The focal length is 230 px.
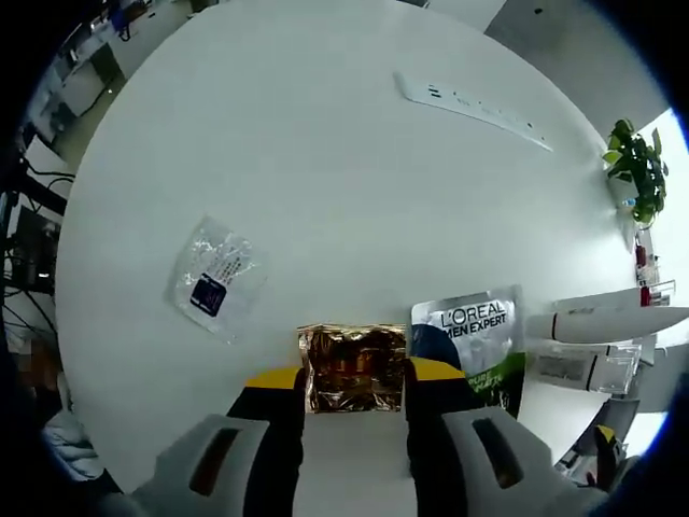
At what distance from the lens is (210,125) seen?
151mm

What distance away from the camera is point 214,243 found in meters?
0.135

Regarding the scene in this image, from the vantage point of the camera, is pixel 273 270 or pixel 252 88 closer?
pixel 273 270

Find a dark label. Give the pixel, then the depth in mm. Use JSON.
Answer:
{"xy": [215, 282], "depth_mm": 130}

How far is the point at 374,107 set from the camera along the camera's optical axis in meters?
0.178

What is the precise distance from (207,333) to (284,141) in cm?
15.1

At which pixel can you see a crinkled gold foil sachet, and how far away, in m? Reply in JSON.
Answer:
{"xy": [352, 366], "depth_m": 0.110}

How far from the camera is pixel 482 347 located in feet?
0.478

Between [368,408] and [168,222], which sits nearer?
[368,408]

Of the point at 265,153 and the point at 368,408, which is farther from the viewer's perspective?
the point at 265,153

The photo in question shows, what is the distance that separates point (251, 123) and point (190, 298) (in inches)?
5.82

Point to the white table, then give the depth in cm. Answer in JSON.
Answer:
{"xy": [323, 162], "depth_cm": 15.8}

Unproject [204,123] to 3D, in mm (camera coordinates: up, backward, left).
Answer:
(124, -151, 134)

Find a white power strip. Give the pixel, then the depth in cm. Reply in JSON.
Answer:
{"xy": [474, 106], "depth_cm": 20.9}

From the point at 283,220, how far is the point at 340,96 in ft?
0.445

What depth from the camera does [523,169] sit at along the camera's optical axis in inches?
7.89

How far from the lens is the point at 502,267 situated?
0.543 feet

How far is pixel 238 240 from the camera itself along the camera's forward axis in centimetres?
13.8

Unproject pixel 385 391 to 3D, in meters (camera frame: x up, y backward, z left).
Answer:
(-0.072, -0.106, -0.020)

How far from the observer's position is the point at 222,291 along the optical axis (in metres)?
0.130

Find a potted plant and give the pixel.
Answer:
[635,162]

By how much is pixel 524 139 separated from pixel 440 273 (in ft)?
0.873
